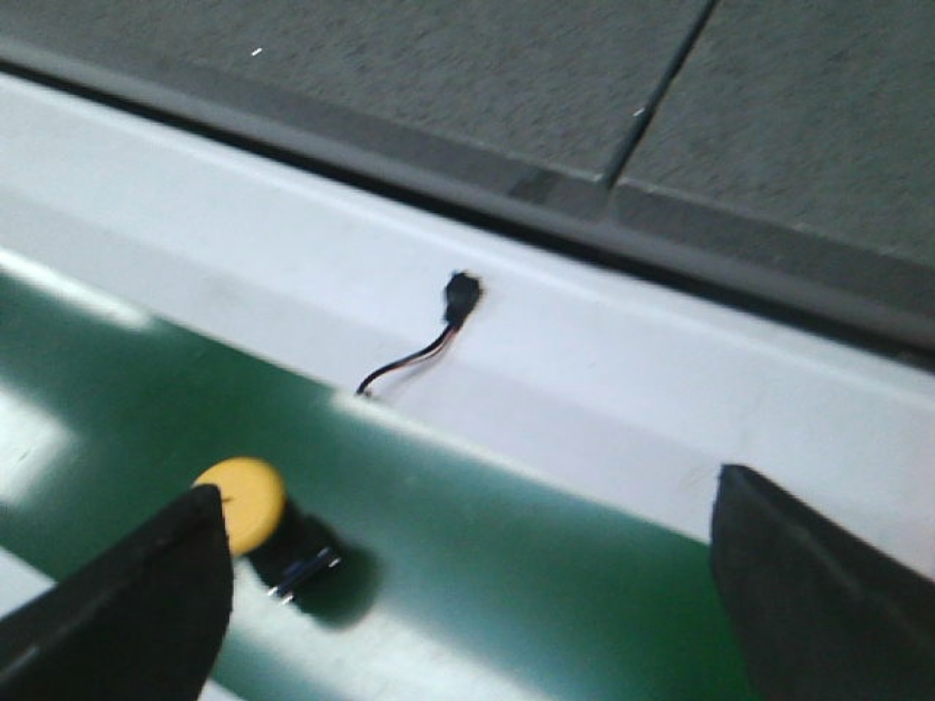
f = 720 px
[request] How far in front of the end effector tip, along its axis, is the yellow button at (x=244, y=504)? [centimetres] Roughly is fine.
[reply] 13 cm forward.
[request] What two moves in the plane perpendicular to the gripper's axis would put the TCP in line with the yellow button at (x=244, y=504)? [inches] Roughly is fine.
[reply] You'd move 3 in to the left and 3 in down.
